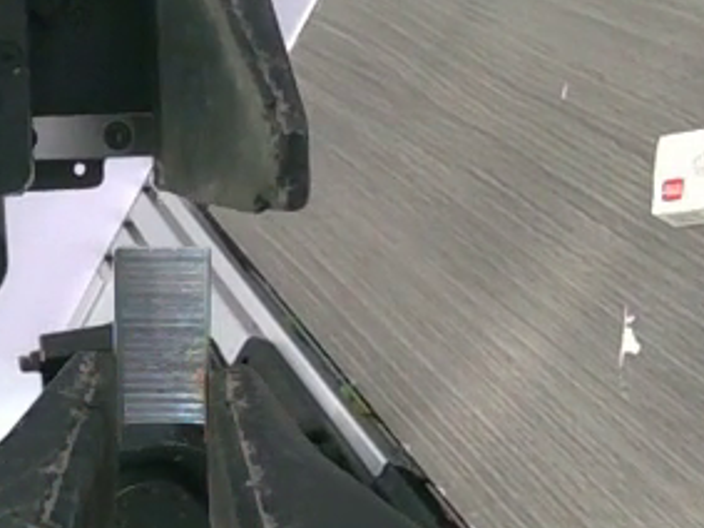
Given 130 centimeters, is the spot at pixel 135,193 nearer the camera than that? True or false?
true
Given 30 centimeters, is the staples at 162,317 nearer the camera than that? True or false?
true
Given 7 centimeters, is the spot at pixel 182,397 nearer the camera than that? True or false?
false
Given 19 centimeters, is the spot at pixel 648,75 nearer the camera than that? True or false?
false
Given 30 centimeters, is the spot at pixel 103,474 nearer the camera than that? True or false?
true
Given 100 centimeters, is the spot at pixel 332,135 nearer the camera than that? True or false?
true
